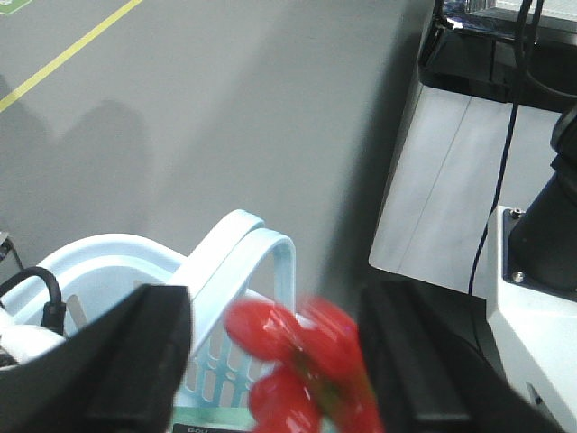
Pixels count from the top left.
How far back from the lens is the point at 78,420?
The camera is 7.0 centimeters from the point at 78,420.
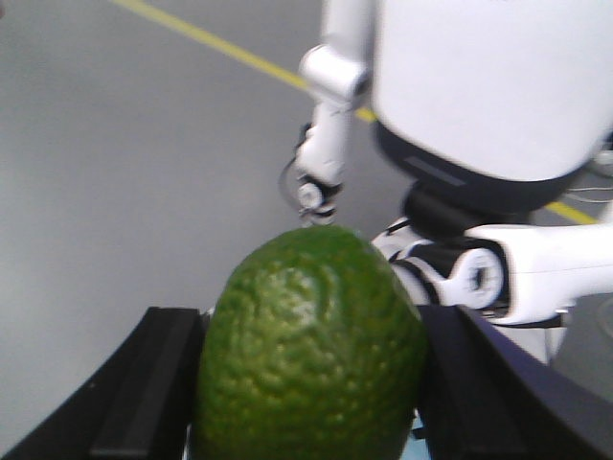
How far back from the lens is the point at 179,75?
The camera is 252.9 centimeters from the point at 179,75.
